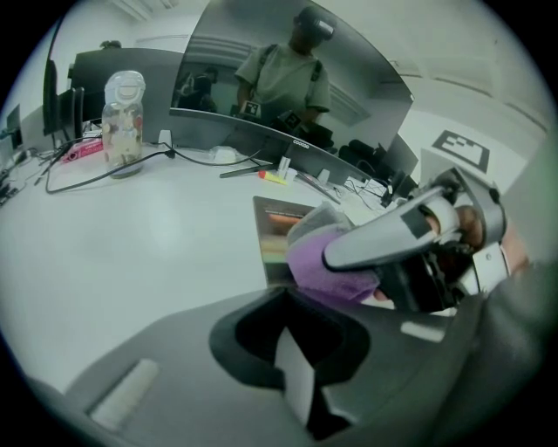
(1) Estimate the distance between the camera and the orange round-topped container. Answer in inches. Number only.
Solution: can't see any orange round-topped container
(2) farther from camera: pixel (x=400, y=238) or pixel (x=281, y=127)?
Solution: pixel (x=281, y=127)
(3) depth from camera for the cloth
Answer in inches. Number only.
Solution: 4.2
